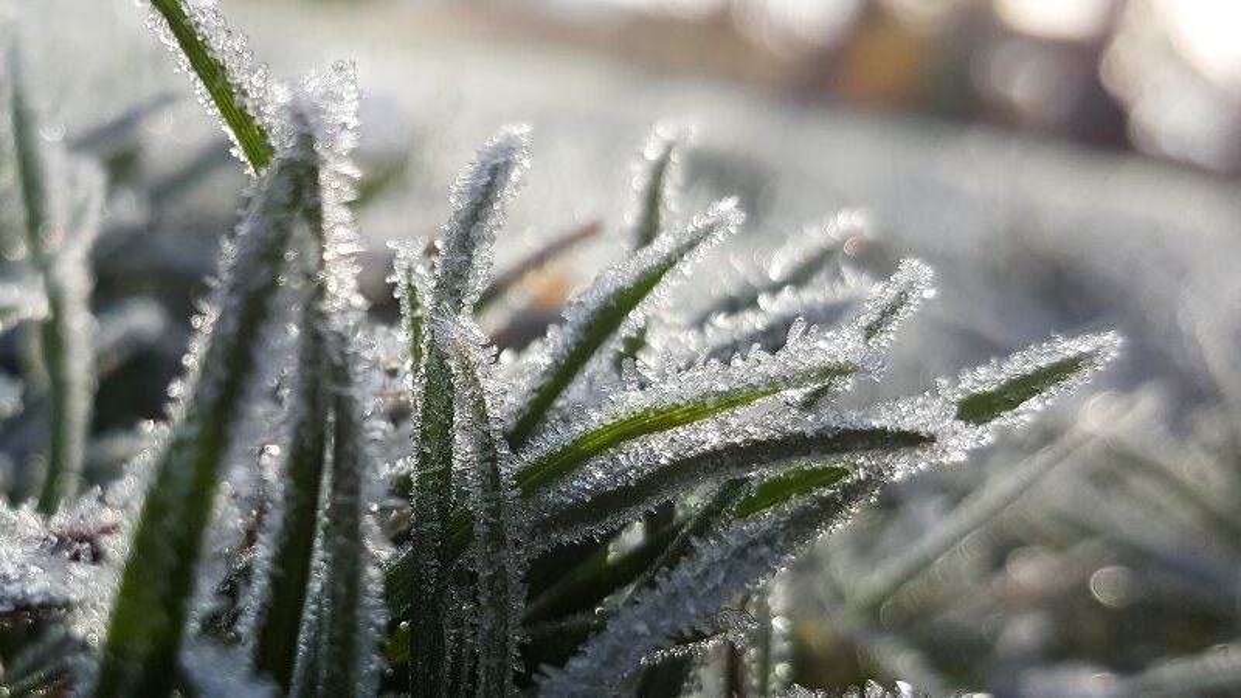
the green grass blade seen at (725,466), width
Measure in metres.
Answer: Best guess: 0.004 metres.
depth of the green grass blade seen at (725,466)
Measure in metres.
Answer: Maybe 0.162 metres.
